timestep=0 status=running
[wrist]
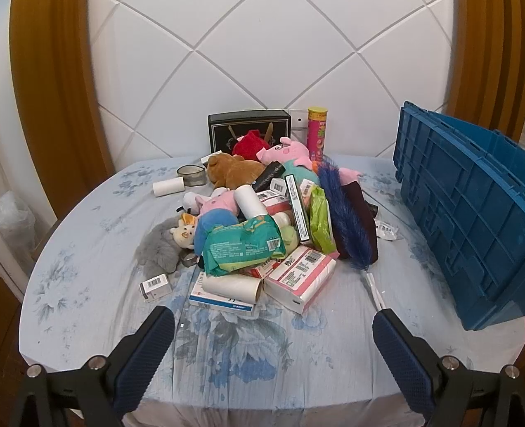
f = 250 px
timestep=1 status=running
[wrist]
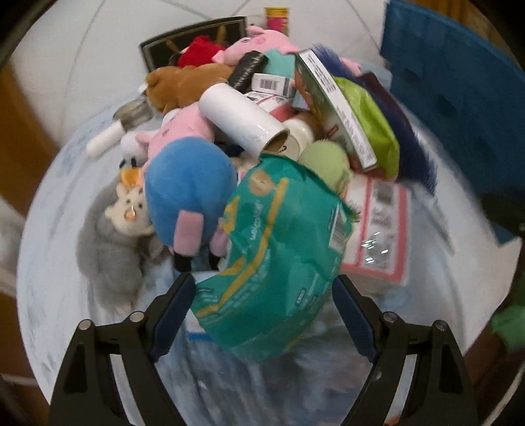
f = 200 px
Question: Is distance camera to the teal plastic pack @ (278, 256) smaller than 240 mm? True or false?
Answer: true

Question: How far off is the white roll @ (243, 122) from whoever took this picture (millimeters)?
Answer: about 174 mm

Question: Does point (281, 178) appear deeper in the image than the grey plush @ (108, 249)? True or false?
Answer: false

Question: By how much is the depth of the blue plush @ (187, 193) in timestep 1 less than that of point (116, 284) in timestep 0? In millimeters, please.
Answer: 321 mm

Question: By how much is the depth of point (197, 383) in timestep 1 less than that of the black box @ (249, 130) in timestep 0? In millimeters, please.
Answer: 632 mm

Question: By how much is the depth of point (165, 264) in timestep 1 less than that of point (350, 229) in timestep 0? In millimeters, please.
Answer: 297 mm

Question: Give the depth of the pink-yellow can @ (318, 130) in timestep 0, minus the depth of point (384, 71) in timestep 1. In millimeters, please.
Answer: 334 mm

